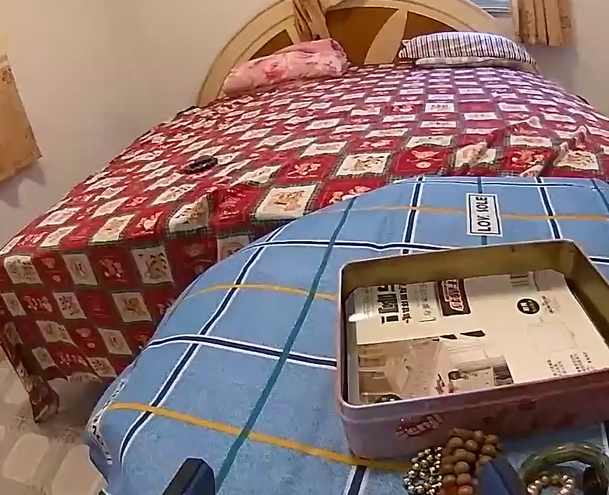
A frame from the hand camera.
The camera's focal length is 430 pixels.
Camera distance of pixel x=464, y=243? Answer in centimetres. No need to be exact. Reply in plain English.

About 40 centimetres from the camera.

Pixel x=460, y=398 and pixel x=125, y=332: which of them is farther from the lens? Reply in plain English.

The farther one is pixel x=125, y=332.

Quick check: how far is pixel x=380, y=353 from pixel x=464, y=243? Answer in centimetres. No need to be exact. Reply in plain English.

My estimate is 16 centimetres.

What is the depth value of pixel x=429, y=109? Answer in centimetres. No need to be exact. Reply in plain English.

Roughly 103 centimetres.

